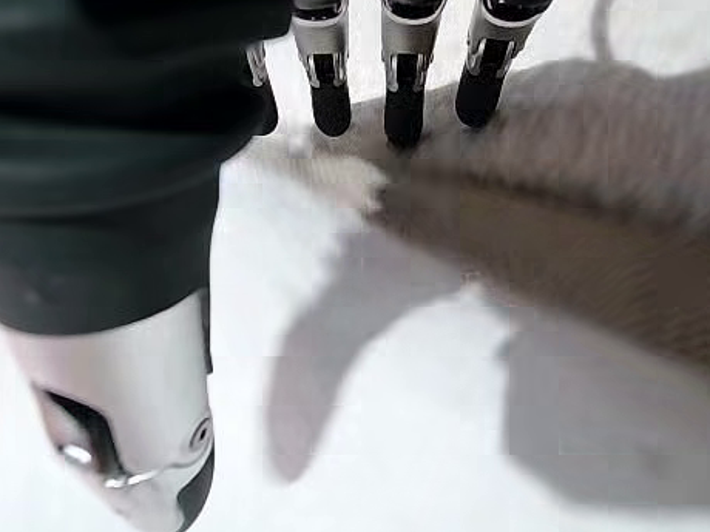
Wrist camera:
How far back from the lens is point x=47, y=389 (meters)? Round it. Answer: 0.07 meters
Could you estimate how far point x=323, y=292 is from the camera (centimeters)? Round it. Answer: 17 centimeters
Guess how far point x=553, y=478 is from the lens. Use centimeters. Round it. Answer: 13 centimeters
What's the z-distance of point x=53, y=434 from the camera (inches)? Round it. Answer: 3 inches
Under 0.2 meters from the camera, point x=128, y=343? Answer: yep
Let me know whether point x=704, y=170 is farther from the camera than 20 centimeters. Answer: nope
